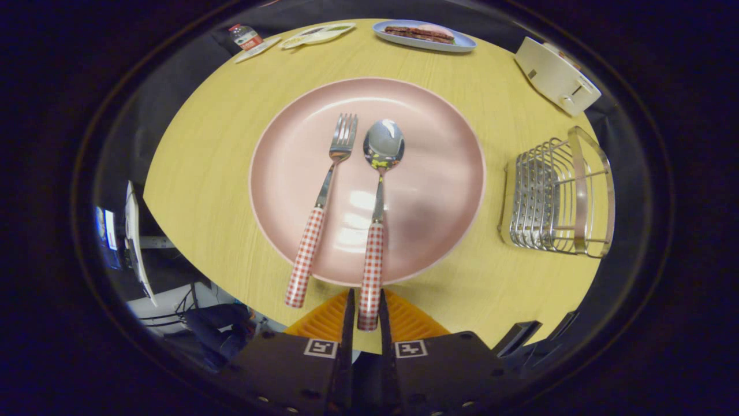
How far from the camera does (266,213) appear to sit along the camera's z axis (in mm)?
144

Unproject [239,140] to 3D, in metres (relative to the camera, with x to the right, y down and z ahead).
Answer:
(-0.174, -0.104, 0.173)

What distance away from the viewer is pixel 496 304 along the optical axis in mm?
139

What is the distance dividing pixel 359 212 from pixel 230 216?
0.151 m

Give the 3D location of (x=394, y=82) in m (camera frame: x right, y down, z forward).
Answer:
(0.020, -0.151, 0.146)

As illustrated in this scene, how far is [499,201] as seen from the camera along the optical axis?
152 millimetres

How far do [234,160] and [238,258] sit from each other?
0.437 feet

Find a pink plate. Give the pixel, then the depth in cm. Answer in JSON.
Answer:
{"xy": [439, 173], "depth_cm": 15.4}

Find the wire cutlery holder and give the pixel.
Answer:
(554,196)

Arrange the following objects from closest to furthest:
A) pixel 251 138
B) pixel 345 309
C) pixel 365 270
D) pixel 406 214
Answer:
1. pixel 345 309
2. pixel 365 270
3. pixel 406 214
4. pixel 251 138

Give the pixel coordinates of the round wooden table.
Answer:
[202, 173]

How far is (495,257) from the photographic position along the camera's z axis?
0.146m

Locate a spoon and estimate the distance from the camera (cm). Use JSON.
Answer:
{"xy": [378, 190], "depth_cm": 15.2}

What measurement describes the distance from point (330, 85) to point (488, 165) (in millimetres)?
187

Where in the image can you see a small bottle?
(245, 36)

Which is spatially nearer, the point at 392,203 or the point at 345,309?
the point at 345,309

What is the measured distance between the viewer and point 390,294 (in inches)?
5.06

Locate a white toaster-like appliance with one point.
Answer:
(557,75)

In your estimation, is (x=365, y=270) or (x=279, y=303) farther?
(x=279, y=303)

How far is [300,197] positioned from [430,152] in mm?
126

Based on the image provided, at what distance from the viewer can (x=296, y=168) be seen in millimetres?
159

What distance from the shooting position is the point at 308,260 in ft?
0.411

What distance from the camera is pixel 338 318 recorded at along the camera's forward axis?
9.5 cm
